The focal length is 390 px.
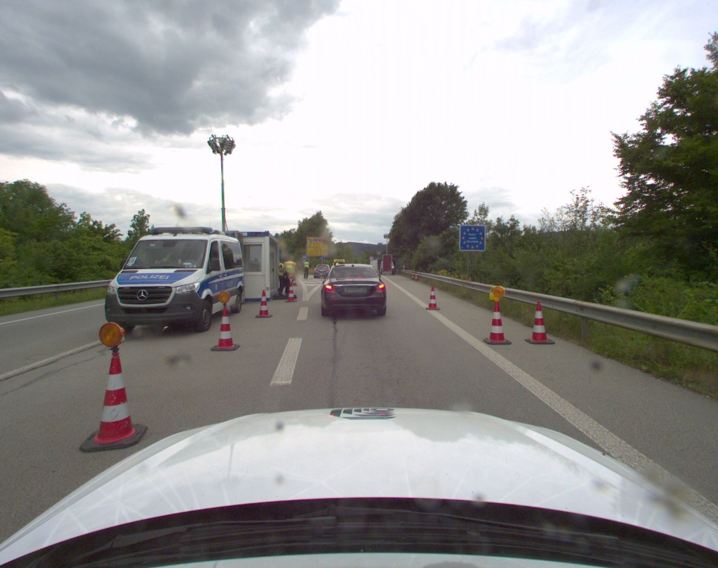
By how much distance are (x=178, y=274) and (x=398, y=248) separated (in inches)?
2468

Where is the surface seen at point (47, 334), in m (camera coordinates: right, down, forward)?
(-6.91, 1.10, 8.74)

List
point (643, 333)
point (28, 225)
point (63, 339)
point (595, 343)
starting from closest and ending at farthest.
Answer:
point (643, 333) → point (595, 343) → point (63, 339) → point (28, 225)

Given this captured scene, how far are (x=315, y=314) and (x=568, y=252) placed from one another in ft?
38.6

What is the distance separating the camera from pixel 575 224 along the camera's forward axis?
1609cm

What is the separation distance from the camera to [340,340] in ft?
25.2

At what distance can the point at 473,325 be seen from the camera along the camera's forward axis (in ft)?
30.1

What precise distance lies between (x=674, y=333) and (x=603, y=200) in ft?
57.1

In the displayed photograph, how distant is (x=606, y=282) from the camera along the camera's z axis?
1141cm

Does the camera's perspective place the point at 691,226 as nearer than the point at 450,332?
No

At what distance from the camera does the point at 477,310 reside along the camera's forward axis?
12259 millimetres

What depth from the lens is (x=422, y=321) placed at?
9.89 meters

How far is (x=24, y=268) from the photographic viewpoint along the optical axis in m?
21.4

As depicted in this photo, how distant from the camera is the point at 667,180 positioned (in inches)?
520

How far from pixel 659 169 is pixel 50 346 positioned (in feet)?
54.1

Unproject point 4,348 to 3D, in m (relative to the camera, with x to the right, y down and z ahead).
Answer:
(-6.65, 1.18, 7.39)

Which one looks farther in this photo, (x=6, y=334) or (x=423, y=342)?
(x=6, y=334)

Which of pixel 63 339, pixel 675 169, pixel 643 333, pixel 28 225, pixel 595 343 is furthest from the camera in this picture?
pixel 28 225

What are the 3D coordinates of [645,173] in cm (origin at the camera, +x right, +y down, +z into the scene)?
(967, -371, 1308)

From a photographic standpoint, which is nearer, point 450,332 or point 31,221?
point 450,332

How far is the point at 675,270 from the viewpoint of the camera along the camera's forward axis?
1058 cm

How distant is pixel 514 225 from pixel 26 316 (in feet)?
74.1

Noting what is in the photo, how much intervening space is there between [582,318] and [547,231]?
508 inches
